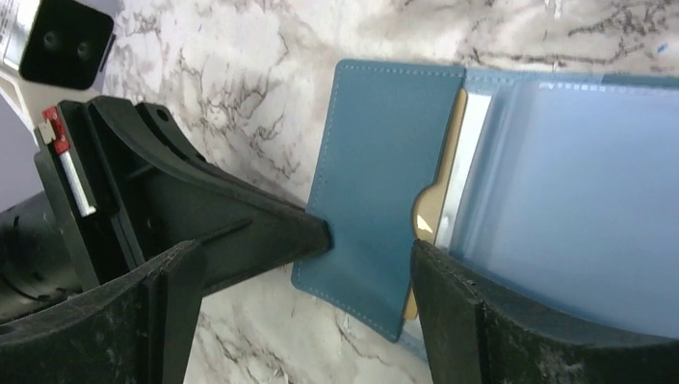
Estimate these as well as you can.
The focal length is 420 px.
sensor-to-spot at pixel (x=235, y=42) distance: 274 mm
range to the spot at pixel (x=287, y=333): 214 mm
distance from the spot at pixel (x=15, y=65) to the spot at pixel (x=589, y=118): 220 mm
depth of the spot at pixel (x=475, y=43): 146 mm
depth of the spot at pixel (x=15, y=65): 174 mm
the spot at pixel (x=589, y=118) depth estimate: 119 mm
